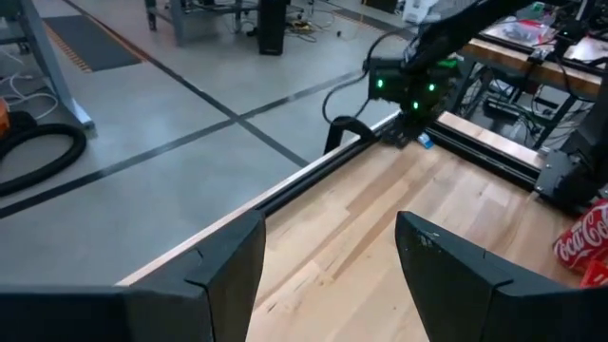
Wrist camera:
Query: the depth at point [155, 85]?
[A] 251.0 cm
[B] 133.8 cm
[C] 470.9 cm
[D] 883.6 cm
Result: A
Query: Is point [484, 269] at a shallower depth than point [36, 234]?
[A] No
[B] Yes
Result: B
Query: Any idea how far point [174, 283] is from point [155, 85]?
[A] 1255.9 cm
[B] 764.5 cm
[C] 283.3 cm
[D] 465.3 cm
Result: C
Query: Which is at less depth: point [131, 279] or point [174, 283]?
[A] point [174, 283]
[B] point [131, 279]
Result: A
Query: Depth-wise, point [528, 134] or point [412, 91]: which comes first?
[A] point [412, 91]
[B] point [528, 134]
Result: A
